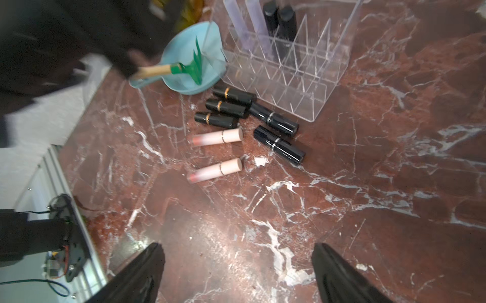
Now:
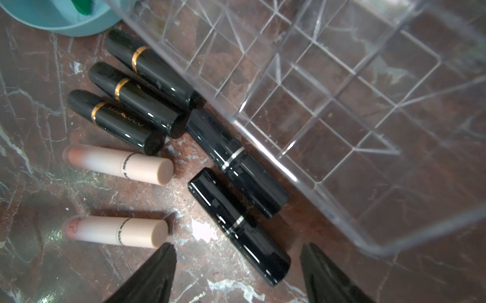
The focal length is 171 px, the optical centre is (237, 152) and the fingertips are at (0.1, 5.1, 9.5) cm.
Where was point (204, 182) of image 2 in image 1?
[259, 129]
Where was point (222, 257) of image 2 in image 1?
[272, 170]
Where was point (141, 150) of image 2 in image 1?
[229, 127]
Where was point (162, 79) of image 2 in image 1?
[238, 95]
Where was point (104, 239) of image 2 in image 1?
[212, 173]
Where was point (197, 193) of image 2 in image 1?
[257, 134]
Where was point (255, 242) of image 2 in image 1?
[286, 146]
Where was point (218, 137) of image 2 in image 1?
[263, 110]
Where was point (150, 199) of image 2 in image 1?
[231, 154]
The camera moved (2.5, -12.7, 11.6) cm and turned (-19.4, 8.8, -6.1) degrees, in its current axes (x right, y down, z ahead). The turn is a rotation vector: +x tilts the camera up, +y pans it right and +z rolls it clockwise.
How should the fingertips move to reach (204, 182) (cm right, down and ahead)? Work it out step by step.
In image 1: (259, 129)
Lens distortion: small
With the camera's turn undone = (259, 129) rotated by (19.4, -8.8, 6.1) degrees = (239, 67)
Shift in y = 67 - 182 = -115 px
Pixels from centre = 67 - 152 = -85 px
Depth = (focal length · move down - pixels from centre · move ahead) / shift = (171 · (-12.7) - (-85) · 11.6) / (-115) = (-2171.7 - (-986)) / (-115) = -1185.7 / (-115) = 10.3 cm
Right of the camera = (x - centre x) · depth / focal length = (204 - 237) · 10.3 / 171 = -2.0 cm
Down from the camera = (y - centre y) · depth / focal length = (182 - 152) · 10.3 / 171 = 1.8 cm
Offset = (right, down, depth) - fingertips = (-2.0, 1.8, 10.3) - (0.1, 5.1, 9.5) = (-2.1, -3.3, 0.8) cm
Would the fingertips close on that exact spot? no
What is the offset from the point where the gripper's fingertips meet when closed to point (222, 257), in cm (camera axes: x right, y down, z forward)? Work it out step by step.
In image 1: (272, 170)
Lens distortion: small
With the camera's turn undone = (272, 170) rotated by (19.4, -8.8, 6.1) degrees = (246, 114)
Shift in y = 114 - 257 = -143 px
Pixels from centre = 114 - 152 = -38 px
Depth = (focal length · move down - pixels from centre · move ahead) / shift = (171 · (-12.7) - (-38) · 11.6) / (-143) = (-2171.7 - (-440.8)) / (-143) = -1730.9 / (-143) = 12.1 cm
Right of the camera ≈ -1.1 cm
Down from the camera ≈ 6.9 cm
Offset = (right, down, depth) - fingertips = (-1.1, 6.9, 12.1) - (0.1, 5.1, 9.5) = (-1.2, 1.8, 2.6) cm
Would the fingertips close on that exact spot? no
